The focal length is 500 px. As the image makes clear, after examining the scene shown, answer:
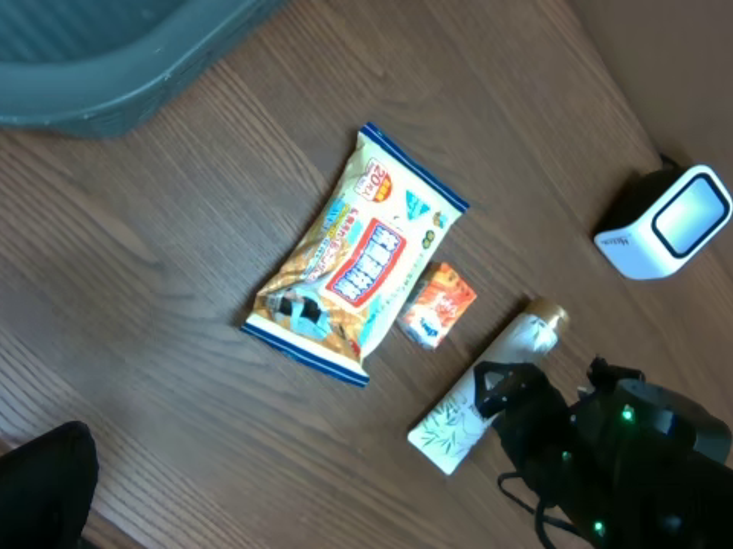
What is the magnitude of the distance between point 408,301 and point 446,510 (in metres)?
0.240

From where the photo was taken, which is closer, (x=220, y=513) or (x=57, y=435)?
(x=57, y=435)

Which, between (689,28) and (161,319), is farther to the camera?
(689,28)

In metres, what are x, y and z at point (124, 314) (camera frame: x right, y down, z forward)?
(-0.203, 0.034, 0.406)

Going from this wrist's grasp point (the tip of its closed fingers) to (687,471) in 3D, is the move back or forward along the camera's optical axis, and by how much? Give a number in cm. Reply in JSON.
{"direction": "back", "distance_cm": 1.8}

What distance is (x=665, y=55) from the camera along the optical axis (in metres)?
0.567

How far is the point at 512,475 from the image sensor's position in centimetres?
57.0

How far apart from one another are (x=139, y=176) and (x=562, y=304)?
0.479 m

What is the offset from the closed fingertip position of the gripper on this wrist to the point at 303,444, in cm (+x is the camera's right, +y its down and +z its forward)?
(-5.7, 12.9, 37.7)

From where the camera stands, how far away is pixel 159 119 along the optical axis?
1.352 ft

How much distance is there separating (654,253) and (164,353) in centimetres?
53.4

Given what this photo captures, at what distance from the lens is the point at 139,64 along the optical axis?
29.8cm

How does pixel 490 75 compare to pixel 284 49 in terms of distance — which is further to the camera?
pixel 490 75

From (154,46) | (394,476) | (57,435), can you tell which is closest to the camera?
(57,435)

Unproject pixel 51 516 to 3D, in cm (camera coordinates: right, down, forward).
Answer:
(-5.2, 4.0, 7.9)

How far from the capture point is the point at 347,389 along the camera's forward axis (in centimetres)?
48.9

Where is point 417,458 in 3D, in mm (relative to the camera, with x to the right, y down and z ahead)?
(53, 194, 524)

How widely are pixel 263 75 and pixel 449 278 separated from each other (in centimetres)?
26.2

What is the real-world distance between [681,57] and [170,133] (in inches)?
21.59

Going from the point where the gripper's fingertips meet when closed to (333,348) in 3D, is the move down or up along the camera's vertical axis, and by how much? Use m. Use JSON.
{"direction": "down", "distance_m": 0.033}

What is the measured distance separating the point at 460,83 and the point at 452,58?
2.6 centimetres

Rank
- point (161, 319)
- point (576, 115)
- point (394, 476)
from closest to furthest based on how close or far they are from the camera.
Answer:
point (161, 319) < point (394, 476) < point (576, 115)

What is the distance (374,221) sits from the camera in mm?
453

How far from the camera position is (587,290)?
614 mm

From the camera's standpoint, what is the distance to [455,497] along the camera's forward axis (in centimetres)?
54.5

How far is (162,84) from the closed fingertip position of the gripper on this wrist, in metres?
0.303

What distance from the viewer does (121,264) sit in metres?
0.404
